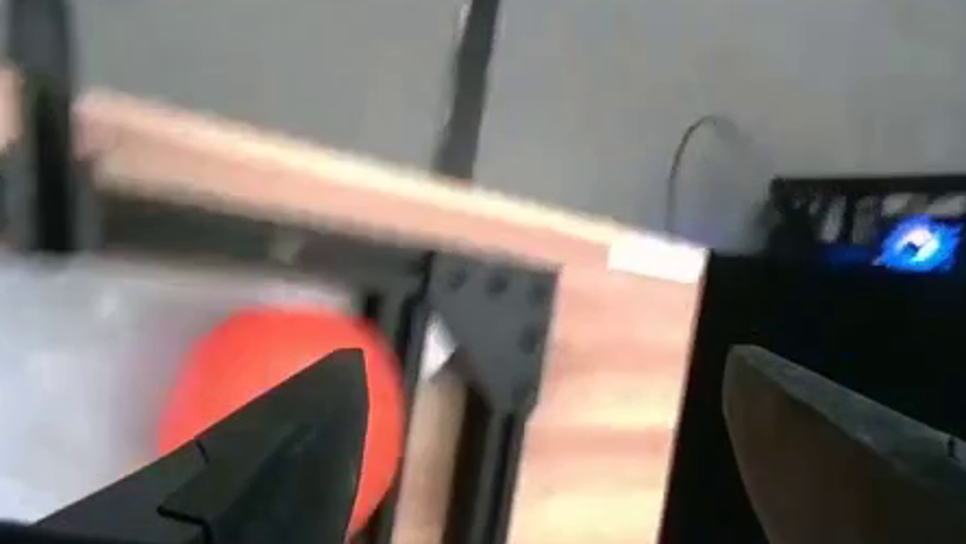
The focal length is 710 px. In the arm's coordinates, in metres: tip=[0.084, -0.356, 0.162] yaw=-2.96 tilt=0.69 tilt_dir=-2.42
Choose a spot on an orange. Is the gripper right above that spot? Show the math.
Orange: at (246, 377)
Spot straight below the gripper: (297, 316)
Gap right in the image ≈ -0.016 m
Gap up in the image ≈ -0.015 m
Image right, in the arm's axes = (cos(yaw), sin(yaw)) = (cos(-2.96), sin(-2.96)) = (-0.984, -0.181)
Image up, in the arm's axes = (-sin(yaw), cos(yaw)) = (0.181, -0.984)
Move = gap right × image right + gap up × image up = -0.016 × (-0.984, -0.181) + (-0.015) × (0.181, -0.984) = (0.013, 0.018) m
Goal = tip + move = (0.084, -0.356) + (0.013, 0.018) = (0.097, -0.338) m
Length of the move = √(0.013² + 0.018²) = 0.022 m
Lined up (within 0.02 m)? 0.022 ≥ 0.02, so no
